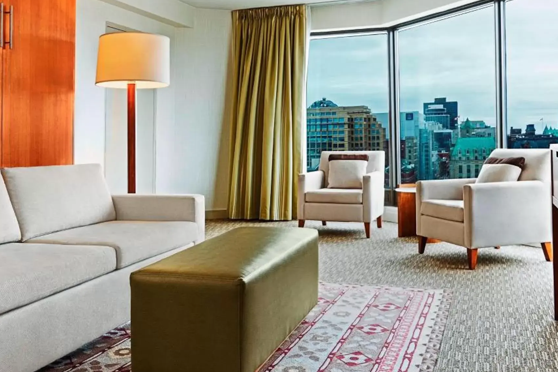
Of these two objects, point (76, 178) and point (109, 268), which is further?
point (76, 178)

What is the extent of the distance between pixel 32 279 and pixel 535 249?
424 centimetres

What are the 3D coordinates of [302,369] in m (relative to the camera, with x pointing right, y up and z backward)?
(0.09, -0.69, -2.31)

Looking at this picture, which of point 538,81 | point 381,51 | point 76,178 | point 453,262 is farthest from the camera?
point 381,51

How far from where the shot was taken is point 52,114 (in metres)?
3.90

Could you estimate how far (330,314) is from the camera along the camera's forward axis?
3.10m

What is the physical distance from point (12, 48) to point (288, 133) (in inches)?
151

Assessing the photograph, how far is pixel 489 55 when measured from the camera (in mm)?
5942

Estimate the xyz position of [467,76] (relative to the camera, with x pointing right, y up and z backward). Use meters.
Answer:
(1.80, 1.04, -6.16)

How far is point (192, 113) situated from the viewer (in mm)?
6989

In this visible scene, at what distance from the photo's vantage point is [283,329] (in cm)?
240

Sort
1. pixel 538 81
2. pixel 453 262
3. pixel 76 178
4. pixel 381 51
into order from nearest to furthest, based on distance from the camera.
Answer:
pixel 76 178 < pixel 453 262 < pixel 538 81 < pixel 381 51

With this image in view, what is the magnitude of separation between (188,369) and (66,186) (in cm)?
176

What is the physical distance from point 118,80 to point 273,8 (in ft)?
10.6

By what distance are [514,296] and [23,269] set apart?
2.65 meters

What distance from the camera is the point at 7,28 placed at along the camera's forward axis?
139 inches

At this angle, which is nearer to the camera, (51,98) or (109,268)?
(109,268)

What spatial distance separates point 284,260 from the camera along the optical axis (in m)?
2.41

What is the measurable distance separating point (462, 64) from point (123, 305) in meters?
4.62

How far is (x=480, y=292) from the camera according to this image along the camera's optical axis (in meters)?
3.61

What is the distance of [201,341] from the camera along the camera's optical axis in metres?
2.00

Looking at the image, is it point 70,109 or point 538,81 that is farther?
point 538,81

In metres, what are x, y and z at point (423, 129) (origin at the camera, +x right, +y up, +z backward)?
(1.51, 0.58, -6.67)
